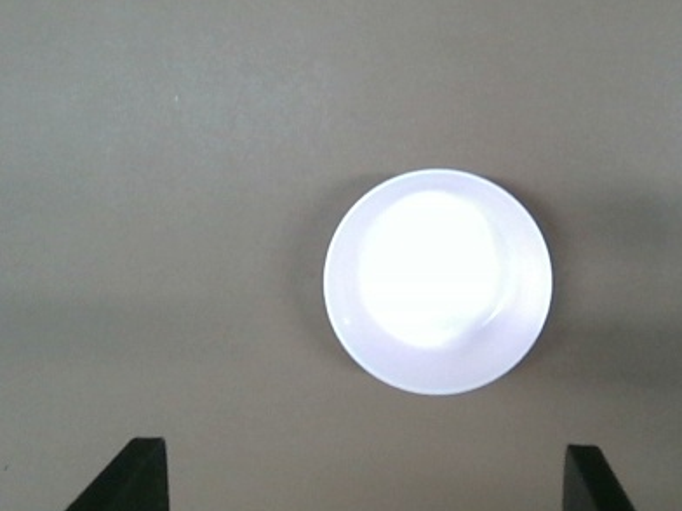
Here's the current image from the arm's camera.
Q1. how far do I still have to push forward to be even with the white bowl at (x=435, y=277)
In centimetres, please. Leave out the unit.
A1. 22.7

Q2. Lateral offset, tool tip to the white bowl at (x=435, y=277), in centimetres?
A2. right by 2.5

